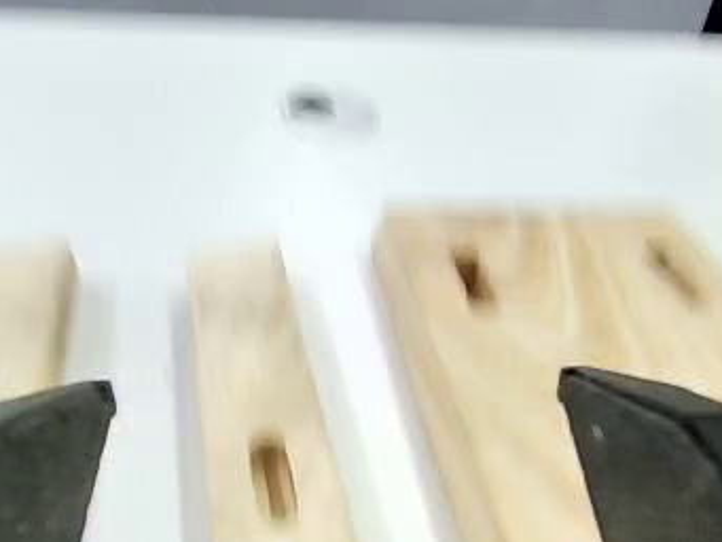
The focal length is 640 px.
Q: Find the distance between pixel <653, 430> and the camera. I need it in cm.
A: 7.5cm
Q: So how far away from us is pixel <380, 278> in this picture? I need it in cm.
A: 31.5cm
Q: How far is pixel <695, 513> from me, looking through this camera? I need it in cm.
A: 6.6cm
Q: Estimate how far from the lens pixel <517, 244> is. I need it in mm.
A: 304mm
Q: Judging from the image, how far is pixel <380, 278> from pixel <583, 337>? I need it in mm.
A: 97mm
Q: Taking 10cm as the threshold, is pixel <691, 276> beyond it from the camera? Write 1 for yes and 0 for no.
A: 1
